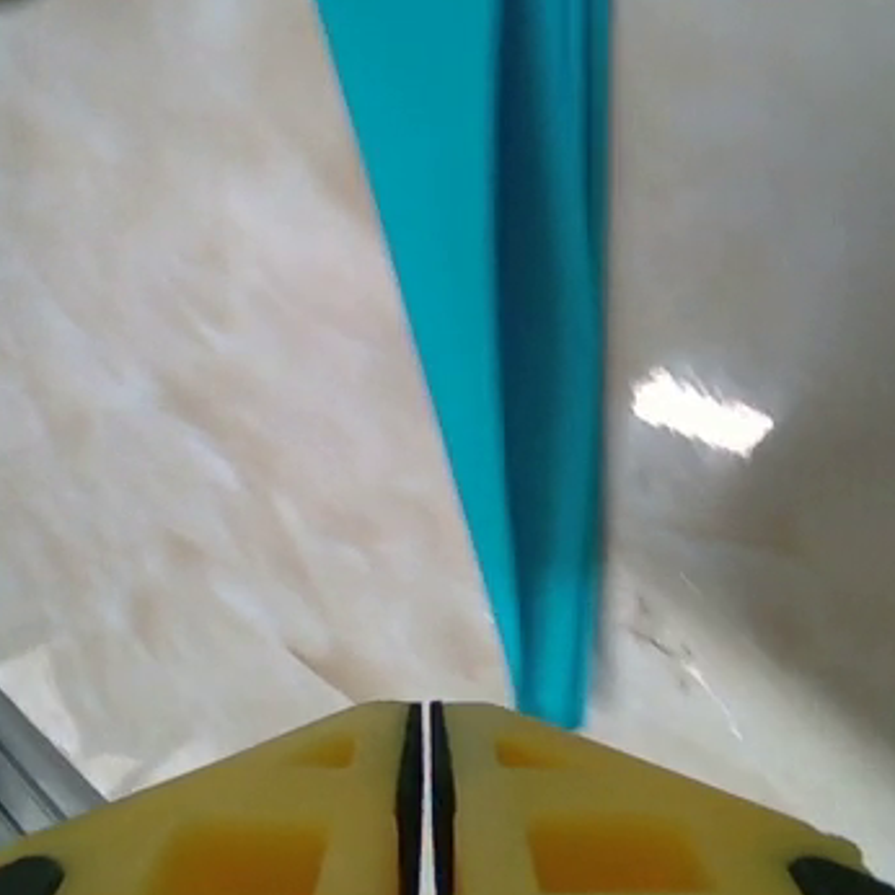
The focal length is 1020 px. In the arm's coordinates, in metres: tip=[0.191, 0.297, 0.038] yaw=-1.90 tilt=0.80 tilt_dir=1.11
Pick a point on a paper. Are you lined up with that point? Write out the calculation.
Paper: at (487, 122)
Spot straight below the gripper: (613, 620)
Error right in the picture ≈ -0.019 m
Error up in the picture ≈ 0.053 m
Picture right, in the arm's axes = (cos(yaw), sin(yaw)) = (cos(-1.90), sin(-1.90)) = (-0.323, -0.946)
Picture up, in the arm's axes = (-sin(yaw), cos(yaw)) = (0.946, -0.323)
Move = error right × picture right + error up × picture up = -0.019 × (-0.323, -0.946) + 0.053 × (0.946, -0.323) = (0.056, 0.001) m
New position = tip + move = (0.191, 0.297) + (0.056, 0.001) = (0.247, 0.298) m
Distance to move = √(0.056² + 0.001²) = 0.056 m
Lined up (within 0.02 m)? 0.056 ≥ 0.02, so no
